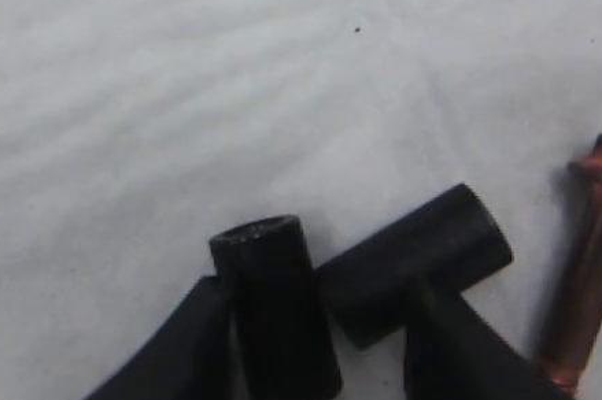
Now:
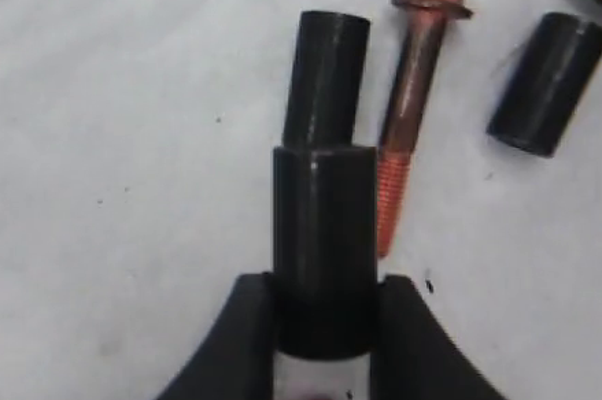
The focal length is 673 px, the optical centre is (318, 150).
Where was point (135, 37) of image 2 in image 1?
[233, 179]
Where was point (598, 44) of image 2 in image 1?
out of view
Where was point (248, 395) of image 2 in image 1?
on the gripper
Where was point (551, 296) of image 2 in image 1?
out of view
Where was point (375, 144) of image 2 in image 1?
[524, 343]
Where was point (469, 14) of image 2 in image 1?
out of view
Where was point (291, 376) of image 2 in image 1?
out of view
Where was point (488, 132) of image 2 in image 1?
out of view
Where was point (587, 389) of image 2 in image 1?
out of view
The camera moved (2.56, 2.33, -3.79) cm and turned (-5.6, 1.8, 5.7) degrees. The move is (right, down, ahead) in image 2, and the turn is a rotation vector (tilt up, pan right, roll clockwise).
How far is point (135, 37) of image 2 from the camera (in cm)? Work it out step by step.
In image 1: (233, 179)
Lens distortion: small
With the camera's turn undone = (233, 179) rotated by (5.6, -1.8, -5.7) degrees = (211, 123)
Disparity in y = 123 - 37 = 86 px
Pixels from centre = 123 - 150 = -27 px
Depth = (focal length * move down - pixels from centre * move ahead) / disparity = (673 * 2.33 - (-27) * (-3.79)) / 86 = (1568.09 - 102.33) / 86 = 1465.76 / 86 = 17.0 cm
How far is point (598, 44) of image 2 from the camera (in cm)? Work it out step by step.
In image 1: out of view, so can't triangulate
Estimated depth ~ 17.0 cm
